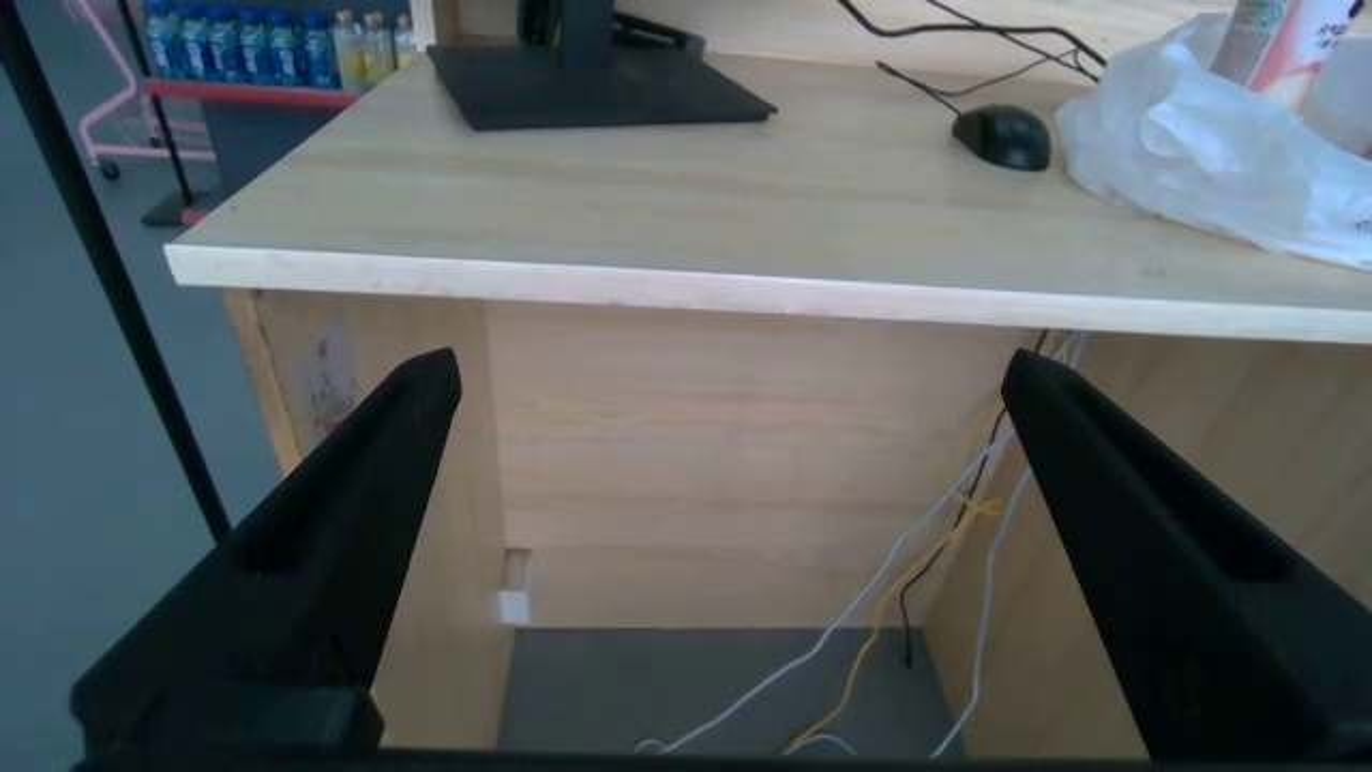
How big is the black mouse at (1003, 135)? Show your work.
True span ~ 7.2 cm
Edges: (954, 123), (1051, 147)
Span in pixels = sqrt((1051 - 954)**2 + (147 - 123)**2) = 100 px
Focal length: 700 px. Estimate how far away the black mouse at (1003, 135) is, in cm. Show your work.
Distance from the camera = focal length * true span / span in pixels = 700 * 7.2 / 100 = 50.4 cm
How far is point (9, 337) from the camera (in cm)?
159.1
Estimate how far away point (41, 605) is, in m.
1.197
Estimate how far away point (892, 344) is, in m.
0.909
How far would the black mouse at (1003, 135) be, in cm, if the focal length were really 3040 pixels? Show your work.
Distance from the camera = focal length * true span / span in pixels = 3040 * 7.2 / 100 = 218.9 cm
